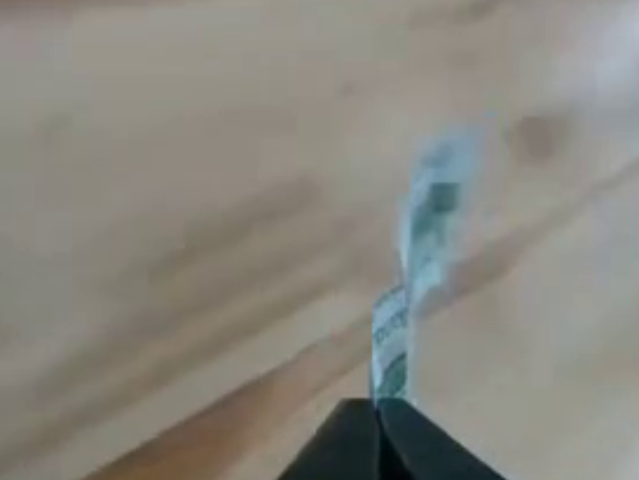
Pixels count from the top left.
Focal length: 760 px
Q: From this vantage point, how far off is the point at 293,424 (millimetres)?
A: 169
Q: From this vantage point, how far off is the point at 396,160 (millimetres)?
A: 207
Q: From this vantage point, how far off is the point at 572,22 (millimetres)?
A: 283
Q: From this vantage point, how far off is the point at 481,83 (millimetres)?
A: 239
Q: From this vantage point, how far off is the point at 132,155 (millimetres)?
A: 155
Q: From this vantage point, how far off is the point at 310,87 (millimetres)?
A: 191
